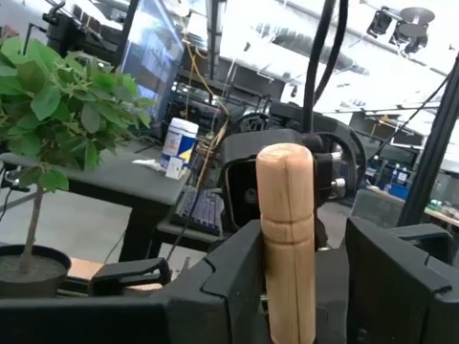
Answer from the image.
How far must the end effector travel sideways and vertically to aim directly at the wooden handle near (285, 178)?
left: 0.3 in, up: 1.0 in
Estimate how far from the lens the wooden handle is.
3.4 in
